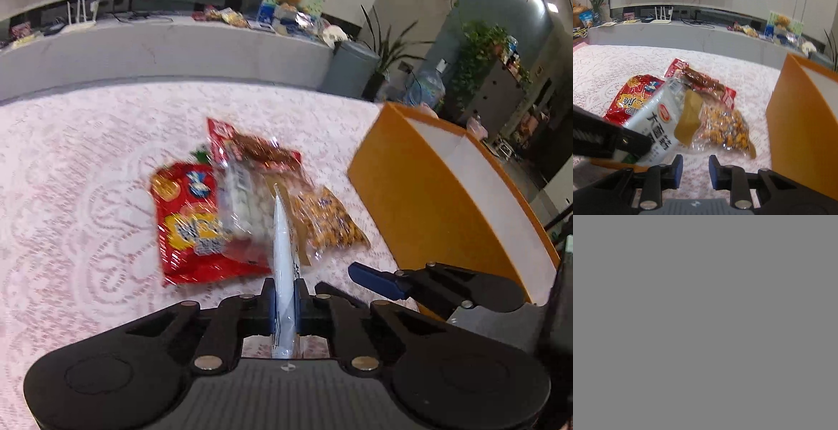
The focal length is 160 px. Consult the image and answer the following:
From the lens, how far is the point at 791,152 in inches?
6.26

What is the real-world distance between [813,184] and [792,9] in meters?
1.710

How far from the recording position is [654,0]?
1.432 meters

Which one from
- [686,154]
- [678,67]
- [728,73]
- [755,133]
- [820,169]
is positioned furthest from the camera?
[728,73]

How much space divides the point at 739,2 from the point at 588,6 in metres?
1.914

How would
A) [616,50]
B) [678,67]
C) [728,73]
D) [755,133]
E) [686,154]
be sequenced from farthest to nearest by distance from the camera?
[616,50] > [728,73] > [678,67] > [755,133] > [686,154]

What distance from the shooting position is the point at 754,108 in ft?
0.951

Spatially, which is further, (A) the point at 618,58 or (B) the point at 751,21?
(B) the point at 751,21

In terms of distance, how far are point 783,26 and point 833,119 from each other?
5.184ft

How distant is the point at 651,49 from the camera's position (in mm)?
460

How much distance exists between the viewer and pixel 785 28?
1282 mm

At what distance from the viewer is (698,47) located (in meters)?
1.438

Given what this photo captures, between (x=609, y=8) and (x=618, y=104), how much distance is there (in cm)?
209.5

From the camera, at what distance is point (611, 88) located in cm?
29.1

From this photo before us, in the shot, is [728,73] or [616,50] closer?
[728,73]

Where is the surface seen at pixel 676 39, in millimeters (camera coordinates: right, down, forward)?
(-268, -648, 1434)

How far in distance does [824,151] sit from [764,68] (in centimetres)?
39.2

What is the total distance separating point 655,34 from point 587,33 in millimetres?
1018

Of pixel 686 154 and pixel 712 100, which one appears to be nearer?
pixel 686 154

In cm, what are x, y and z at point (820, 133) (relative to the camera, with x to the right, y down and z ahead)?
(10.2, 2.1, 11.6)

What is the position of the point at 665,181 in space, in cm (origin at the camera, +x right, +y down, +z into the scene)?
(-2.2, 4.0, 8.1)

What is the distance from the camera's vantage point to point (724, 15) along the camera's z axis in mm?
1476

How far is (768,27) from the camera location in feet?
4.524
